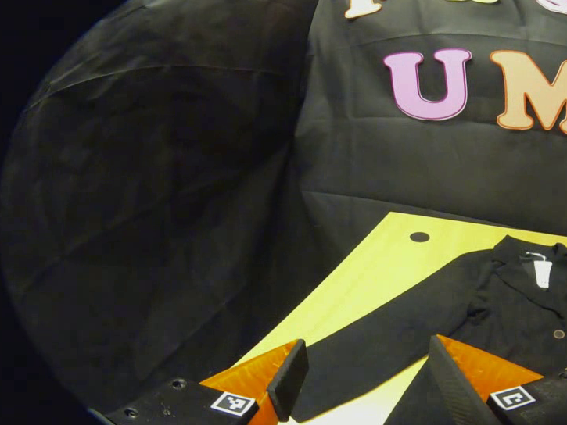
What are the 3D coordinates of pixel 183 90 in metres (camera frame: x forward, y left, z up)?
(0.546, 0.298, 0.357)

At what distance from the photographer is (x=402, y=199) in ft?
2.557

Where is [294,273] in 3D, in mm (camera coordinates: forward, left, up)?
(949, -35, -268)

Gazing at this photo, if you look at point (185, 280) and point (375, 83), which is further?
point (375, 83)

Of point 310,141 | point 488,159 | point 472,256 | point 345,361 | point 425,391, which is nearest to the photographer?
point 425,391

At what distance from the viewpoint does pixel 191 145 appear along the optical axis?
613 mm

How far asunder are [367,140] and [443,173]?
0.303 metres

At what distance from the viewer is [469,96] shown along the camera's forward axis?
0.509 metres

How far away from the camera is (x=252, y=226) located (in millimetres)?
790

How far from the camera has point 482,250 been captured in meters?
0.408

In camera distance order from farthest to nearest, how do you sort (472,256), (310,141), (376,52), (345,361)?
(310,141), (376,52), (472,256), (345,361)

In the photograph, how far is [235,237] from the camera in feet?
2.428

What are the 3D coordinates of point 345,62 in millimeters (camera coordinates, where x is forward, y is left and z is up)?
(788, -181, 671)

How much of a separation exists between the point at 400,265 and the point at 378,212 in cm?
41.0

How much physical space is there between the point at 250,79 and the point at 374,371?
0.895 m

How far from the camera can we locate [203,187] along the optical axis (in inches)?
25.94

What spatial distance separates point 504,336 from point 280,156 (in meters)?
0.885

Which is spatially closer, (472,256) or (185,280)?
(472,256)

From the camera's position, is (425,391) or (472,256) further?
(472,256)

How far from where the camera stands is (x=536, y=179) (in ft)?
1.400

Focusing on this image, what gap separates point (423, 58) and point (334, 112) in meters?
0.413

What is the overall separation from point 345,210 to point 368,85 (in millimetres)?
558

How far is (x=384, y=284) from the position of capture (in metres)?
0.434
